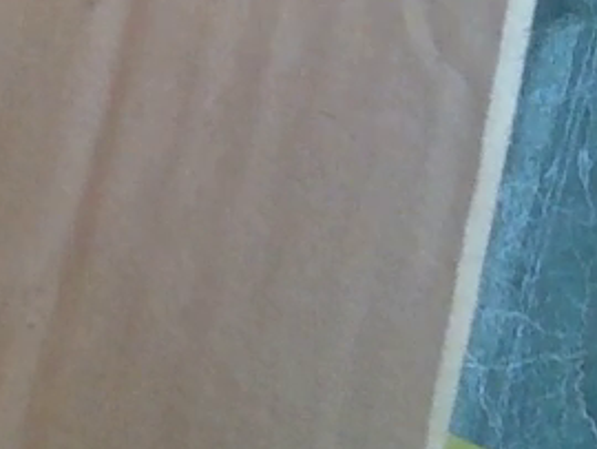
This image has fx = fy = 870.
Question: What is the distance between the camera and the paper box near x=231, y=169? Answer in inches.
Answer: The paper box near x=231, y=169 sits 2.4 in from the camera.

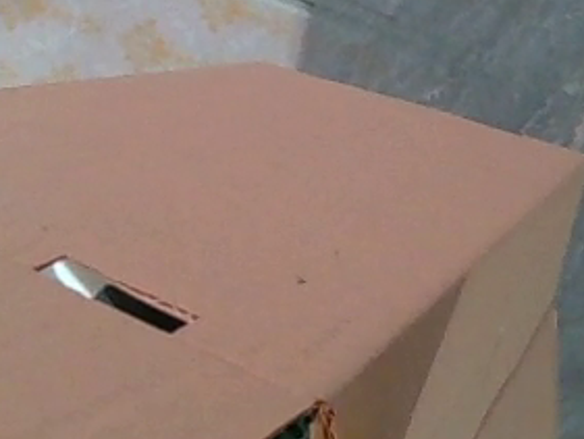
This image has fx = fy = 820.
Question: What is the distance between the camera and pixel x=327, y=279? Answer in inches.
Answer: Pixel x=327, y=279 sits 4.1 in from the camera.

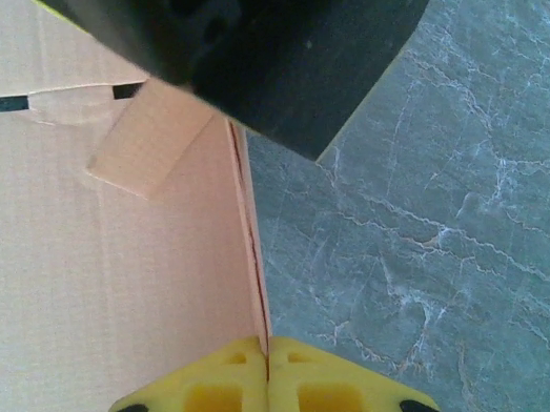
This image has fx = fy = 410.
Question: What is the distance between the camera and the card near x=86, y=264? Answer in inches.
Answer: The card near x=86, y=264 sits 4.9 in from the camera.

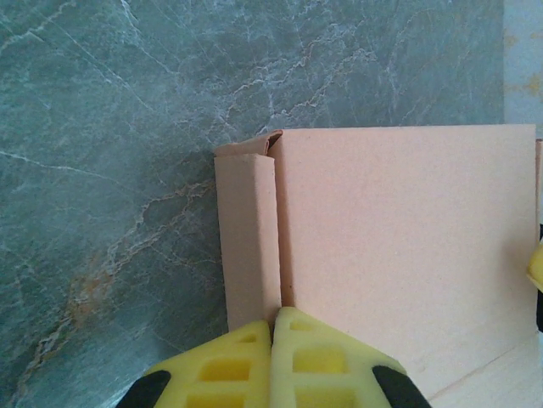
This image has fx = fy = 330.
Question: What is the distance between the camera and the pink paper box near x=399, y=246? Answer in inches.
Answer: The pink paper box near x=399, y=246 sits 5.0 in from the camera.

